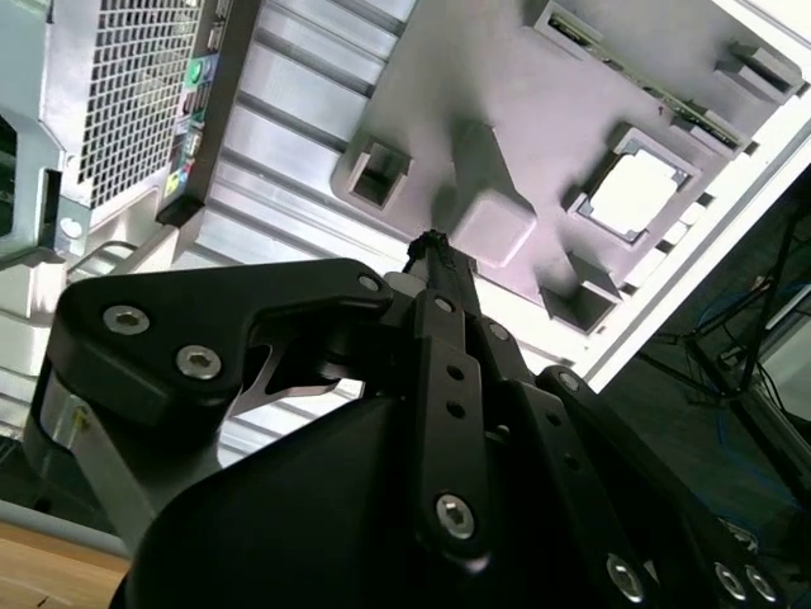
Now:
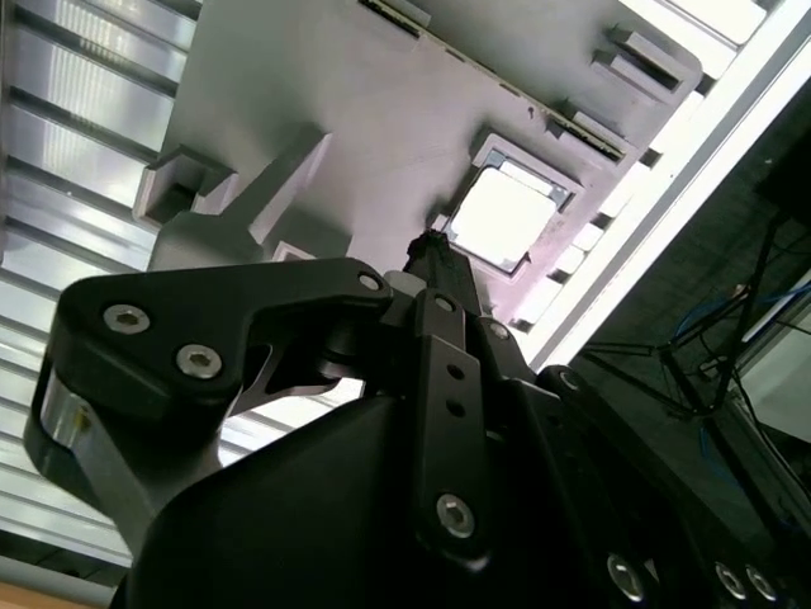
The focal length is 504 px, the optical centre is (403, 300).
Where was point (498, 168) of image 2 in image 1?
[634, 155]
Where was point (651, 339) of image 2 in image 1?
[676, 329]
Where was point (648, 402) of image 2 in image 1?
[669, 391]
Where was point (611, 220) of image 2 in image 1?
[713, 199]
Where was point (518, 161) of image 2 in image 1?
[651, 150]
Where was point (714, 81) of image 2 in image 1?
[807, 87]
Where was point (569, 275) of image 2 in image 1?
[673, 246]
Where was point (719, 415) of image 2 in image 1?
[744, 398]
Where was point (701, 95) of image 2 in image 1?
[797, 98]
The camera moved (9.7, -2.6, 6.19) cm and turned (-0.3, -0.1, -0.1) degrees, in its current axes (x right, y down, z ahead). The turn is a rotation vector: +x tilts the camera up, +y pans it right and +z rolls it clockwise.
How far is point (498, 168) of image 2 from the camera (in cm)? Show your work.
Same point in image 1: (634, 155)
Lens distortion: small
With the camera's turn undone = (634, 155) rotated by (0.3, 0.1, 0.1) degrees = (636, 152)
Shift in x = 636 − 498 = 138 px
Pixels from centre = 636 − 403 = 233 px
Depth = (focal length × move right − pixels from centre × move ahead) ÷ shift = (504 × 9.7 − 233 × 6.19) ÷ 138 = (4888.8 − 1442.27) ÷ 138 = 3446.53 ÷ 138 = 25.0 cm
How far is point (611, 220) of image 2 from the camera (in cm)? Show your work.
Same point in image 1: (713, 199)
Lens distortion: small
With the camera's turn undone = (713, 199) rotated by (0.3, 0.1, 0.1) degrees = (715, 197)
Shift in x = 715 − 611 = 104 px
Pixels from centre = 715 − 403 = 312 px
Depth = (focal length × move right − pixels from centre × move ahead) ÷ shift = (504 × 9.7 − 312 × 6.19) ÷ 104 = (4888.8 − 1931.28) ÷ 104 = 2957.52 ÷ 104 = 28.4 cm
